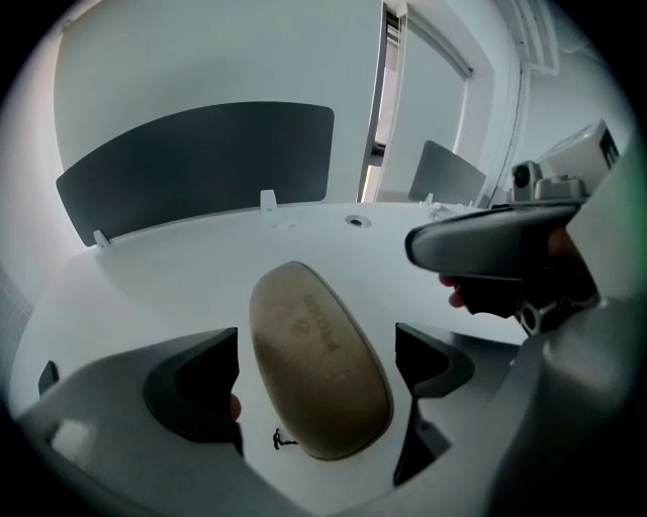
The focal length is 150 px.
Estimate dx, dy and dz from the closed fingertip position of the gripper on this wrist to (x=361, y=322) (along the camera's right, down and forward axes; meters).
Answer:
(0.042, 0.030, 0.065)

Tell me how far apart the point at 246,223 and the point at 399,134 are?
29.97 inches

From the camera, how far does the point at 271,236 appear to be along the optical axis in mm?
288

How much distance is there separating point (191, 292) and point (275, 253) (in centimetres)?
14.3

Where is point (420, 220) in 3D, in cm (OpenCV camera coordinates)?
(31.6, -10.9, 43.0)

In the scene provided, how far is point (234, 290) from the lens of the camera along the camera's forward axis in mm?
189

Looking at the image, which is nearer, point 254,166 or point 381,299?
point 381,299

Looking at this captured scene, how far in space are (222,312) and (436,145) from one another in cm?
74.2

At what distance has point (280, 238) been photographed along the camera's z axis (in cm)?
28.6

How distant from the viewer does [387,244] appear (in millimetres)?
308

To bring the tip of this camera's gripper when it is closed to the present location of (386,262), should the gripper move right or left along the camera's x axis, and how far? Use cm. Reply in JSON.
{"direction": "right", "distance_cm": 11.2}

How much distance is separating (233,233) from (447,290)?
42.2 cm

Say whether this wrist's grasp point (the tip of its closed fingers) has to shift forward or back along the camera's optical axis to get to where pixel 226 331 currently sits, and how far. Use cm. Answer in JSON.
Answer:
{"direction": "back", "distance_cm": 2.7}

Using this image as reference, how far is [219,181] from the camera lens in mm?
282

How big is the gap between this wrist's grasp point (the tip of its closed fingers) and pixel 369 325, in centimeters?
8.8

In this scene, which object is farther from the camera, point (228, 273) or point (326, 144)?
point (326, 144)

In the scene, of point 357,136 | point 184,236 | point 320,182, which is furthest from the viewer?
point 357,136

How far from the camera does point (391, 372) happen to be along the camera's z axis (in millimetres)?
130

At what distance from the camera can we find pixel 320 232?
0.315 m

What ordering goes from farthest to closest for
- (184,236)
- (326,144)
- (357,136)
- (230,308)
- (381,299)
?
(357,136) → (326,144) → (184,236) → (381,299) → (230,308)

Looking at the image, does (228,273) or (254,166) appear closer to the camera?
(228,273)

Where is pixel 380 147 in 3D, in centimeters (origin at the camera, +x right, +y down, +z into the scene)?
(29.9, -53.6, 64.2)

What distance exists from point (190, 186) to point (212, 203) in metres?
0.065

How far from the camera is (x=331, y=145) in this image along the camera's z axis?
1.049 feet

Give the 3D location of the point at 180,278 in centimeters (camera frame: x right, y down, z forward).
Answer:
(-21.9, 3.7, 18.7)

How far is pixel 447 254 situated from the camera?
69 millimetres

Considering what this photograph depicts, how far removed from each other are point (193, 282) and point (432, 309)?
36.1 cm
